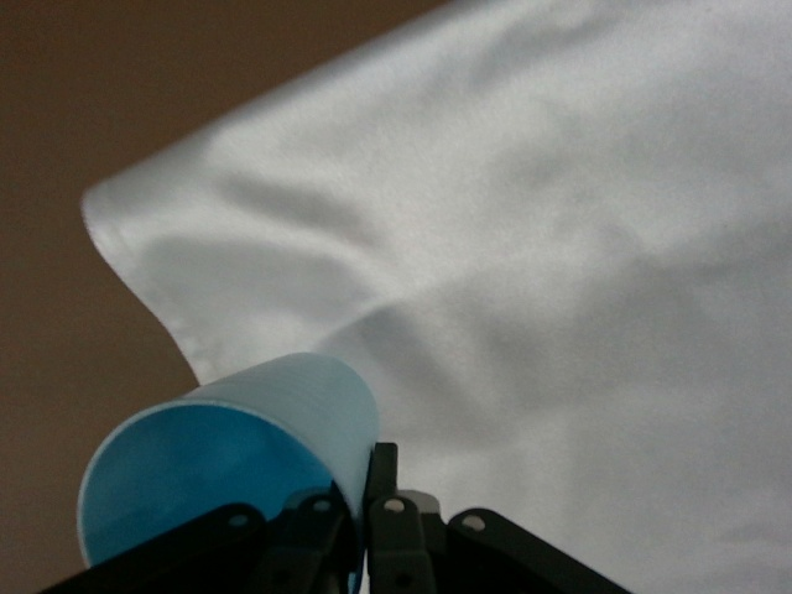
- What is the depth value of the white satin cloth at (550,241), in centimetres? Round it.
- Roughly 21 cm.
